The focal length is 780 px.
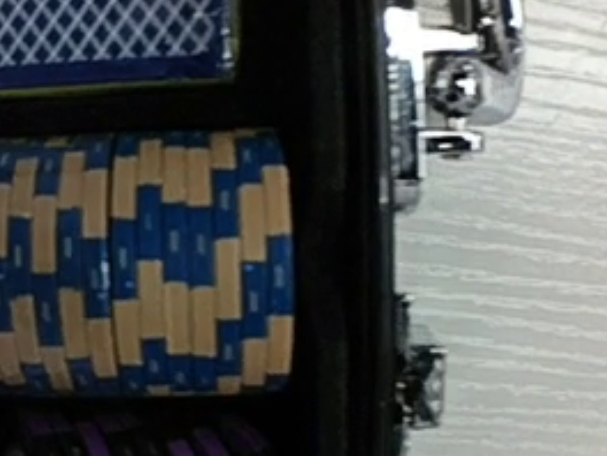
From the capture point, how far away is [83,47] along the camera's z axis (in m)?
0.112

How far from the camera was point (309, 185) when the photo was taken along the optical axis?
107 millimetres

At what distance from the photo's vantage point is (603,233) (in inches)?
6.06

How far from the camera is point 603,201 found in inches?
6.04

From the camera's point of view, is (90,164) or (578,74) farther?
(578,74)

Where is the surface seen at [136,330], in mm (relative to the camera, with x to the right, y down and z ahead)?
(-21, 13, 99)

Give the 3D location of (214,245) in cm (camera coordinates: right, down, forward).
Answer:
(-1.1, 0.2, 9.9)

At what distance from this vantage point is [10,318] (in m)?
0.096

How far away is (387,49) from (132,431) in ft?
0.220

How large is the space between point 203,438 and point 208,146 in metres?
0.043

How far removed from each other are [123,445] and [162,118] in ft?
0.162

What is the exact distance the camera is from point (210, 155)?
0.105m

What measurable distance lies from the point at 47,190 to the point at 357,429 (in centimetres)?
5.6

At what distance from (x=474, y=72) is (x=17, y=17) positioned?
70 mm

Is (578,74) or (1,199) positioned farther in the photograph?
(578,74)

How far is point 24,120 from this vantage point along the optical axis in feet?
0.373

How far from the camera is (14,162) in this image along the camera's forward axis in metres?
0.102

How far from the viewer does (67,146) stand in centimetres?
10.6

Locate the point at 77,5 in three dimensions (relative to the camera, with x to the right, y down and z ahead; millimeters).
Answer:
(-34, -34, 112)

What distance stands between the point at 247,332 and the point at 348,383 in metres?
0.019

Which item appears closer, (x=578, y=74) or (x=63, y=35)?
(x=63, y=35)
